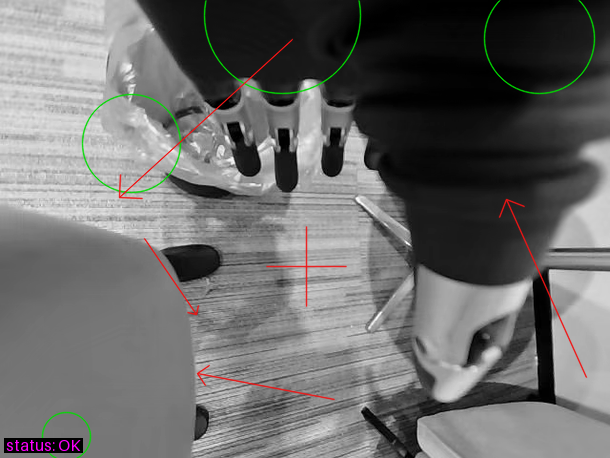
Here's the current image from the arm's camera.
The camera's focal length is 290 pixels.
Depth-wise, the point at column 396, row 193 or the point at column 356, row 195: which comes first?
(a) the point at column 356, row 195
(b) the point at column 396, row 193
(b) the point at column 396, row 193
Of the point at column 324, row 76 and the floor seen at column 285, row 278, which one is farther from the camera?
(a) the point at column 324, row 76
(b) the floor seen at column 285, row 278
(b) the floor seen at column 285, row 278
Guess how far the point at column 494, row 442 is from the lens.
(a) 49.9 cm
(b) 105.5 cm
(a) 49.9 cm
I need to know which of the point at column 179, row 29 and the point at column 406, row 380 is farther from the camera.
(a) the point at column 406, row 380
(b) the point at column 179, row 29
(a) the point at column 406, row 380
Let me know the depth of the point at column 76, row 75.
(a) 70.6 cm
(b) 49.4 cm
(b) 49.4 cm
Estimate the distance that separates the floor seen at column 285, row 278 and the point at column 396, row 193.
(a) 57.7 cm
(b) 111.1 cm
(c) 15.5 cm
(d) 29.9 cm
(a) 57.7 cm
